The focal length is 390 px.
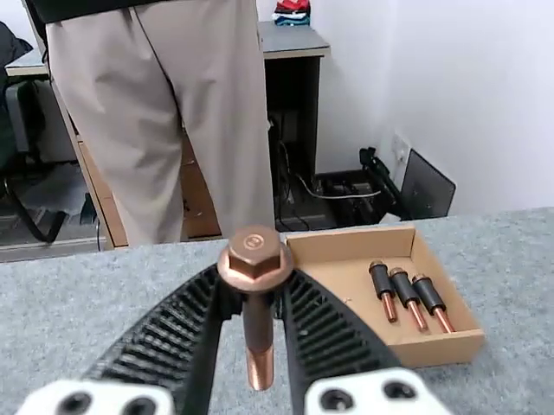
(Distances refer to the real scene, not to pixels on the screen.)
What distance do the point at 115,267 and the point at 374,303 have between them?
333 millimetres

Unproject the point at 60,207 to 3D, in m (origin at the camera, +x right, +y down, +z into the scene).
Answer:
(-0.894, 0.017, 1.708)

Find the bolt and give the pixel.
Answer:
[258,347]

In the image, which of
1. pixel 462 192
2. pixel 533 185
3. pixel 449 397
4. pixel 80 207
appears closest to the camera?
pixel 449 397

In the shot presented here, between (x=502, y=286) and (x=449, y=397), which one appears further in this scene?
(x=502, y=286)

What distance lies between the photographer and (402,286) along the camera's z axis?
0.419 metres

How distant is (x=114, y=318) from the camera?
44.7 centimetres

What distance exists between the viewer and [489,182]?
3.514ft

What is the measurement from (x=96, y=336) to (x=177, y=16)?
1.719 ft

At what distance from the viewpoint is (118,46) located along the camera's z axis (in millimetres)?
671

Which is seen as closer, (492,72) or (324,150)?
(492,72)

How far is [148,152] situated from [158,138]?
3.5 cm

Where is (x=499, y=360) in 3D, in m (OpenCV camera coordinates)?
(0.207, 0.140, 0.351)

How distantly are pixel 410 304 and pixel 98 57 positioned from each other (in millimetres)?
620

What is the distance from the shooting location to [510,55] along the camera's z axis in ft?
3.082

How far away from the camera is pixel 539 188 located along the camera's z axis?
89.2 centimetres

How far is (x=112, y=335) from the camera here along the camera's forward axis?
1.401ft

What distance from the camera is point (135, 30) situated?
26.59 inches
